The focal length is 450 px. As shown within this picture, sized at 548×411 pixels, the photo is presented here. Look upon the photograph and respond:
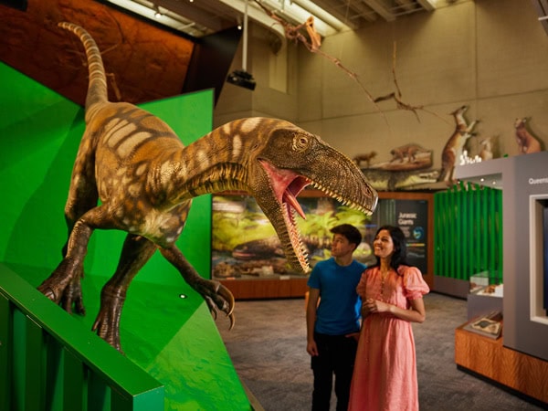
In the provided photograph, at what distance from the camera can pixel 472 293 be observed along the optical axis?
582cm

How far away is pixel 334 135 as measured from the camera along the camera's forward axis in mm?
12766

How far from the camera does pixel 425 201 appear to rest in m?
10.8

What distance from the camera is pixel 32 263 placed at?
7.43 feet

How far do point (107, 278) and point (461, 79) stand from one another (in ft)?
34.1

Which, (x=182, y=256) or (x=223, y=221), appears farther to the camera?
(x=223, y=221)

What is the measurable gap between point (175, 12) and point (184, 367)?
13.9 ft

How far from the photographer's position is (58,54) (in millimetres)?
3605

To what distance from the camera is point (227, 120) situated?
1266cm

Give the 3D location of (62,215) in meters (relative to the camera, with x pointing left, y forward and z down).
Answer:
(1.12, 2.38, 0.05)

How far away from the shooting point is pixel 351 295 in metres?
2.93

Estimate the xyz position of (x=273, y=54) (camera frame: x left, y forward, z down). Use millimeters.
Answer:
(13, 12766, -4286)

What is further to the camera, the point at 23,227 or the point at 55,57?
the point at 55,57

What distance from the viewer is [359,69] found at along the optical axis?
12.3 meters

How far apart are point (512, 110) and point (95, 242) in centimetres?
992

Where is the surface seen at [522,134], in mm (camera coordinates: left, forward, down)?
(-5360, 9695, -1524)

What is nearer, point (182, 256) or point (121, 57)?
point (182, 256)

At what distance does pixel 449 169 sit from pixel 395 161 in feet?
4.65

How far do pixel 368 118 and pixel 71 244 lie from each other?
11429mm

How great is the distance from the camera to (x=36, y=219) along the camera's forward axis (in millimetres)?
2299

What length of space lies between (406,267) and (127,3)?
4977 mm

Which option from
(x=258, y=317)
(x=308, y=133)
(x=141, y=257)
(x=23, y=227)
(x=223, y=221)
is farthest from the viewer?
(x=223, y=221)

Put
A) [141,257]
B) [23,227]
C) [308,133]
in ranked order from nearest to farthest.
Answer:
[308,133]
[141,257]
[23,227]
